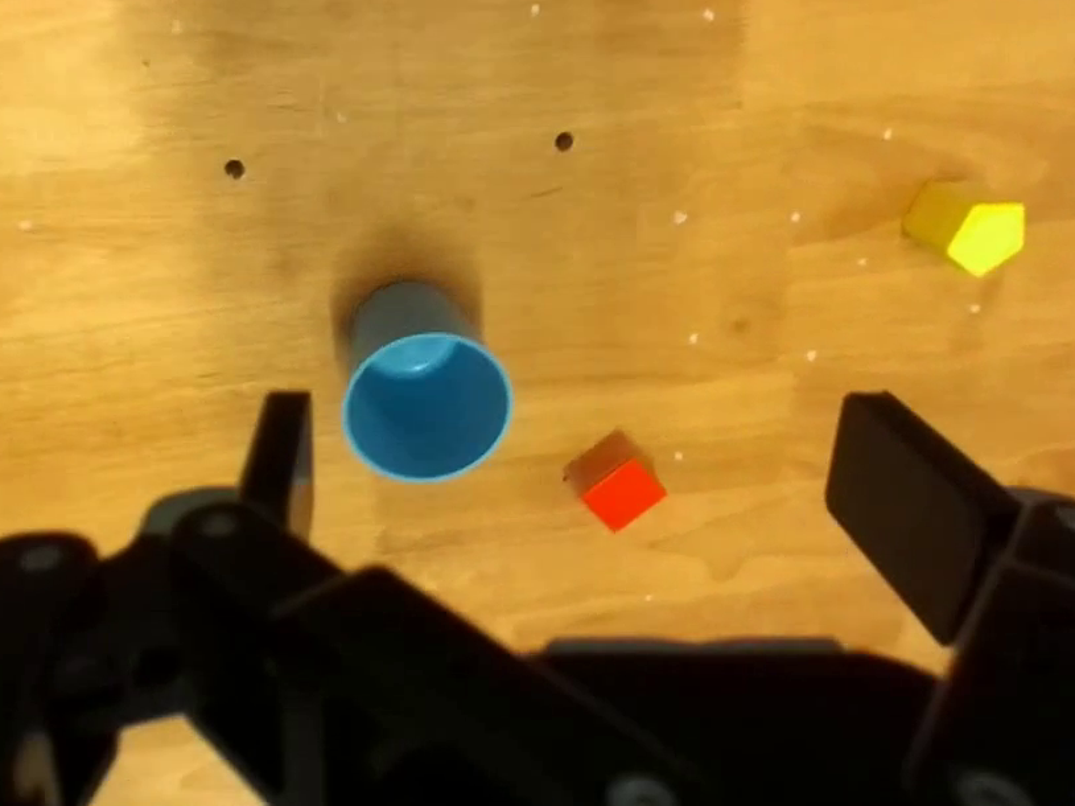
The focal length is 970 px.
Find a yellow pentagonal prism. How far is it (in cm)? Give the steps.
Pixel: (970, 229)
Edge pixels: (909, 205), (1021, 248)
Apparent size = sqrt((1021 - 909)^2 + (248 - 205)^2) = 120 px
True size: about 6.0 cm
Depth = focal length * true size / apparent size = 970 * 6.0 / 120 = 48.5 cm
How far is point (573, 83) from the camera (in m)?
0.467
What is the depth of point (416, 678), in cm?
8.3
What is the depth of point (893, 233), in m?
0.518
